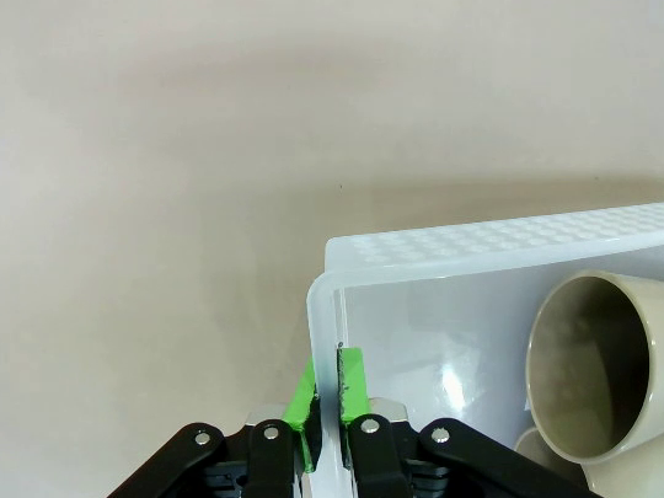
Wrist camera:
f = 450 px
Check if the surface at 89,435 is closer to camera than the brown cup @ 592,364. No.
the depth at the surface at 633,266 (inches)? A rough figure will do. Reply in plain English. The distance between the lens and the surface at 633,266 is 8 in.
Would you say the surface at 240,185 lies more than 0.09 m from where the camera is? Yes.
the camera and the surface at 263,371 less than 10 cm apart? No.
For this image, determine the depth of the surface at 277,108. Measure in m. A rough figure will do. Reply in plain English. The estimated depth of the surface at 277,108 from the camera is 0.20 m.
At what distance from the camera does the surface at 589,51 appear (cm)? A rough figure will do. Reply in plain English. Relative to the camera, the surface at 589,51 sits at a depth of 19 cm.
